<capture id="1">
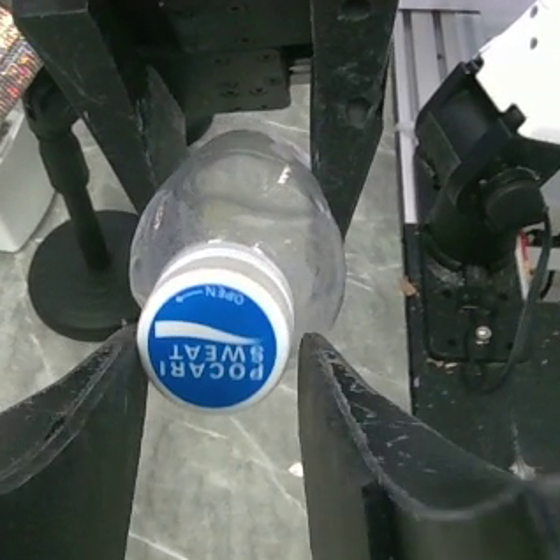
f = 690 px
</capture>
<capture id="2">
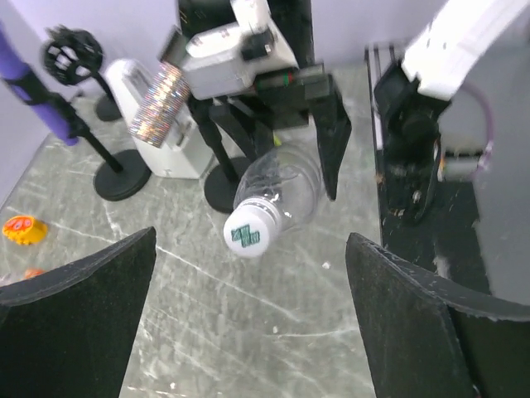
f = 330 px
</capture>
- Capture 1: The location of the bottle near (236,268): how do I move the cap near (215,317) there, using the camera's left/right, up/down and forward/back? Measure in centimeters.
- Right: 0.4 centimetres, up: 0.9 centimetres and forward: 0.2 centimetres
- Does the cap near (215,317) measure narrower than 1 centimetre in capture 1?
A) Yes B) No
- B
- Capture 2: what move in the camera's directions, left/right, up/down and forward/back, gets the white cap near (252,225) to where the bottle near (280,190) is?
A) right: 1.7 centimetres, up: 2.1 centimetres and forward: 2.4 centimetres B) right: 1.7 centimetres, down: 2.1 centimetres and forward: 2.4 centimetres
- A
